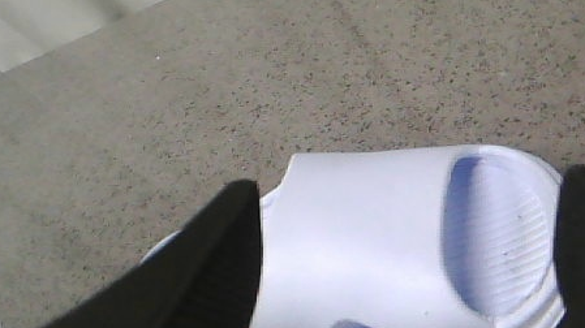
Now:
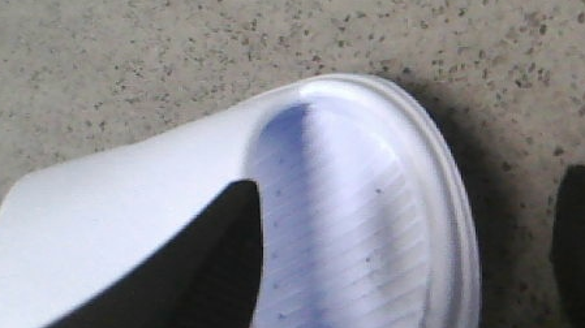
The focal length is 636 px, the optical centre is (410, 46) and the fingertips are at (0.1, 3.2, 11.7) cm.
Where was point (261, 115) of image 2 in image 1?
[454, 155]
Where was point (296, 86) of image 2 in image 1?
[475, 146]
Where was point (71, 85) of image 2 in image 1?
[287, 120]
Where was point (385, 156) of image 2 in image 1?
[528, 196]
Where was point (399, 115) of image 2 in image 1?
[545, 173]
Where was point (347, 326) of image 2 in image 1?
[487, 286]
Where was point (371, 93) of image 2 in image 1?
[529, 159]
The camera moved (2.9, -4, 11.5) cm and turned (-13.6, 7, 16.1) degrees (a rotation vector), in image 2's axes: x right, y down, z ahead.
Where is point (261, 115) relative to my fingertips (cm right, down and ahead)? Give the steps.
In image 1: (454, 155)
Lens distortion: small
Corrected for the turn = (454, 155) rotated by (13.6, -7, -16.1) degrees = (384, -1)
Parallax in x = 384 - 261 = 123 px
Pixels from centre = 384 - 410 = -26 px
Depth = (focal length * move right - pixels from centre * move ahead) / parallax = (636 * 2.9 - (-26) * 11.5) / 123 = (1844.4 - (-299)) / 123 = 2143.4 / 123 = 17.4 cm
Right of the camera = (x - centre x) * depth / focal length = (261 - 410) * 17.4 / 636 = -4.1 cm
Down from the camera = (y - centre y) * depth / focal length = (115 - 46) * 17.4 / 636 = 1.9 cm
From the fingertips = (right, down, depth) - fingertips = (-4.1, 1.9, 17.4) - (0.1, 3.2, 11.7) = (-4.2, -1.3, 5.7) cm
Would the fingertips close on that exact spot? no
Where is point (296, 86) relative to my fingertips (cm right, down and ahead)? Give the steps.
In image 1: (475, 146)
Lens distortion: small
Corrected for the turn = (475, 146) rotated by (13.6, -7, -16.1) degrees = (401, -15)
Parallax in x = 401 - 296 = 105 px
Pixels from centre = 401 - 410 = -9 px
Depth = (focal length * move right - pixels from centre * move ahead) / parallax = (636 * 2.9 - (-9) * 11.5) / 105 = (1844.4 - (-103.5)) / 105 = 1947.9 / 105 = 18.6 cm
Right of the camera = (x - centre x) * depth / focal length = (296 - 410) * 18.6 / 636 = -3.3 cm
Down from the camera = (y - centre y) * depth / focal length = (86 - 46) * 18.6 / 636 = 1.2 cm
From the fingertips = (right, down, depth) - fingertips = (-3.3, 1.2, 18.6) - (0.1, 3.2, 11.7) = (-3.4, -2.0, 6.9) cm
Would the fingertips close on that exact spot? no
